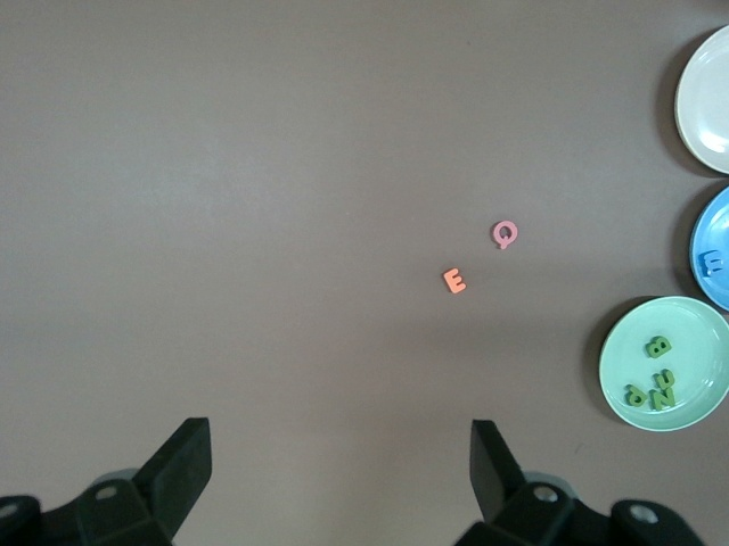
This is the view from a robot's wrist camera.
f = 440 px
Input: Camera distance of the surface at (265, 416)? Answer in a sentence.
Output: The distance between the camera and the surface at (265, 416) comes out to 63.9 cm.
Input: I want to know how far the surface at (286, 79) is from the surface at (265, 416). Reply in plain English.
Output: Straight-line distance, the surface at (286, 79) to the surface at (265, 416): 47.1 cm.
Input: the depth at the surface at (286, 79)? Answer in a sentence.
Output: From where the picture was taken, the surface at (286, 79) is about 58.1 cm away.
